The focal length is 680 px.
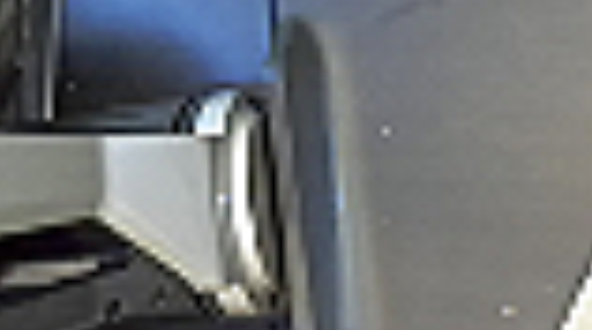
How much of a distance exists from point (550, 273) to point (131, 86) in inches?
12.11

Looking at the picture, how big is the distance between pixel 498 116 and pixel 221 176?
0.538ft

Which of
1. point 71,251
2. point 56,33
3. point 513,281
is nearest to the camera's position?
point 71,251

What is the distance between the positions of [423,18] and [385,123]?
0.218ft

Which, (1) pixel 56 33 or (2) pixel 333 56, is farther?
(1) pixel 56 33

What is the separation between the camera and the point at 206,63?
47.8 cm

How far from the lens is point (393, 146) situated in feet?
1.31

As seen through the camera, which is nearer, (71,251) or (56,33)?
(71,251)

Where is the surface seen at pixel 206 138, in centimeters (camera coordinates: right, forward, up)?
(-4.5, 33.4, 1.3)

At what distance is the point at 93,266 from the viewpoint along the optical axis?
11.62 inches

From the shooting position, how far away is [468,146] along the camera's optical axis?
0.39m

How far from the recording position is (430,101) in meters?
0.40

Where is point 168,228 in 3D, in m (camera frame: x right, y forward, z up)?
(-0.058, 0.305, -0.029)

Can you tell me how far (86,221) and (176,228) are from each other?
4.2 cm

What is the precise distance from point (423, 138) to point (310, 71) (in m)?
0.08

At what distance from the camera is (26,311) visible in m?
0.23

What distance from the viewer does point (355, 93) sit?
40.7cm

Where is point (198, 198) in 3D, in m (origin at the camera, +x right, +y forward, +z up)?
(-0.047, 0.325, -0.016)

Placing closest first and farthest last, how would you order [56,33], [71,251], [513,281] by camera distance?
[71,251] < [513,281] < [56,33]

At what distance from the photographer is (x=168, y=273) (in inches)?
12.59

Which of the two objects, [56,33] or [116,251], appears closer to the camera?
[116,251]

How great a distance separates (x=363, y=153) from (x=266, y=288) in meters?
0.10

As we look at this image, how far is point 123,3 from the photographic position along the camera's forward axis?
1.658ft
